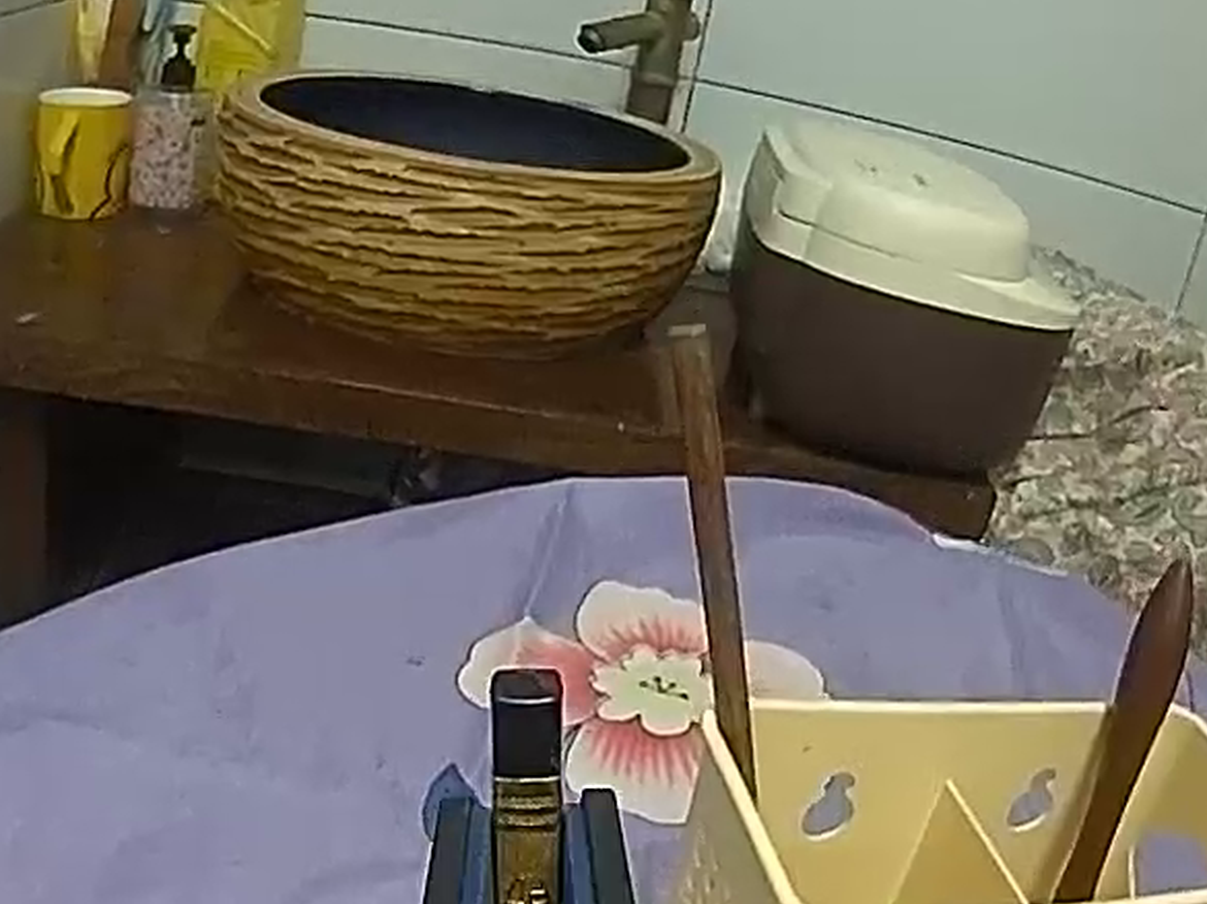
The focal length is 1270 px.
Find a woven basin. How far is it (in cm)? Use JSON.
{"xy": [465, 221], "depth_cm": 79.3}
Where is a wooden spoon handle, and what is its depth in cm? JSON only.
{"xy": [1135, 737], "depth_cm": 28.7}
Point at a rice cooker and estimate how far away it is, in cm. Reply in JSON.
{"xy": [908, 283], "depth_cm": 75.2}
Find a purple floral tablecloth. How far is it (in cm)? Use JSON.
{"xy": [114, 882], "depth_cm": 38.4}
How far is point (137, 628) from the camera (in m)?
0.509
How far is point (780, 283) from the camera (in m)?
0.805
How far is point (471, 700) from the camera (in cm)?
50.8
